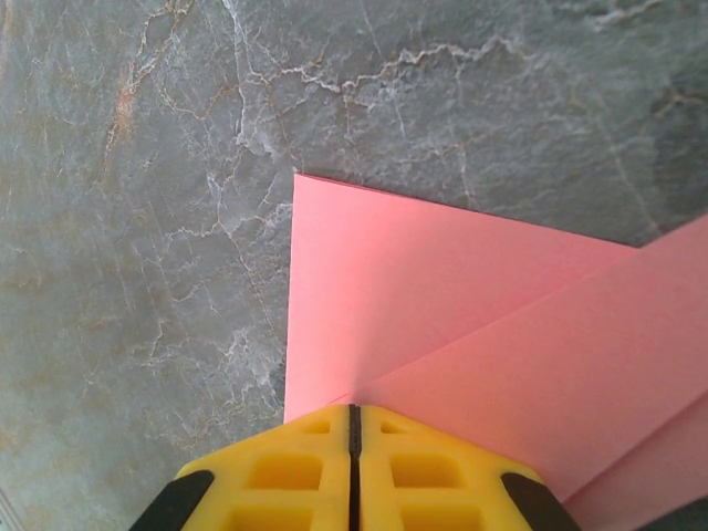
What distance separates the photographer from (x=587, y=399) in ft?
0.21

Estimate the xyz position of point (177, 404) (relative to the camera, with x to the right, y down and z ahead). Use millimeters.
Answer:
(-65, 51, 153)

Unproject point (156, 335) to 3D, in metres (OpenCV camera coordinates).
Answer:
(-0.072, 0.026, 0.154)

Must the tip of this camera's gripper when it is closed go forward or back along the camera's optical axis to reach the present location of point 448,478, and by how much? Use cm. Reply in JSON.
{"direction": "back", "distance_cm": 2.3}

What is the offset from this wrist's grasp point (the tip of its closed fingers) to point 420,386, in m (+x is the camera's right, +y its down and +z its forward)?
(0.011, -0.012, -0.012)

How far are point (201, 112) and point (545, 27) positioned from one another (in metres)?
0.09

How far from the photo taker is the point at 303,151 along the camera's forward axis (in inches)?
3.55

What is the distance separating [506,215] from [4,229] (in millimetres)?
318

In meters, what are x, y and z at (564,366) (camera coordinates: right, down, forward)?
(0.031, 0.016, 0.065)

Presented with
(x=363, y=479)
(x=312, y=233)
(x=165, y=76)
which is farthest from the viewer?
(x=165, y=76)

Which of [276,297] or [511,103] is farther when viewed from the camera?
[276,297]

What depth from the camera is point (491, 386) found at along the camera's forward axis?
0.07m

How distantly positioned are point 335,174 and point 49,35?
15.5 centimetres

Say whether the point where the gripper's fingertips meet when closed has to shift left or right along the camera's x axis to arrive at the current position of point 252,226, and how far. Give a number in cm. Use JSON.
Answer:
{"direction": "left", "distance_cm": 2.6}

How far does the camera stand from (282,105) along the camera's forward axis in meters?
0.09

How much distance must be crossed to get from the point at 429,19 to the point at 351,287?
50 millimetres

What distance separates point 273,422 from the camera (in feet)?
0.38

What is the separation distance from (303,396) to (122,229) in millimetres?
99

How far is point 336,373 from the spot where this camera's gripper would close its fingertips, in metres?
0.01

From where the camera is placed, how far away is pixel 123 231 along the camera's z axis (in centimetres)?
15.5

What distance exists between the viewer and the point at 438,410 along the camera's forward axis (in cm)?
8.0

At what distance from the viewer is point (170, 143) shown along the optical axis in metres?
0.12

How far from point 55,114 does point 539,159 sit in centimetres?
19.5

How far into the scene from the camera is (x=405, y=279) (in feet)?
0.26

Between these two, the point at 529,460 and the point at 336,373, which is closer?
the point at 529,460

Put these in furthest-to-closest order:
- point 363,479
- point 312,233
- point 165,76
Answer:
point 165,76, point 312,233, point 363,479

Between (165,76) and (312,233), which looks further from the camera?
(165,76)
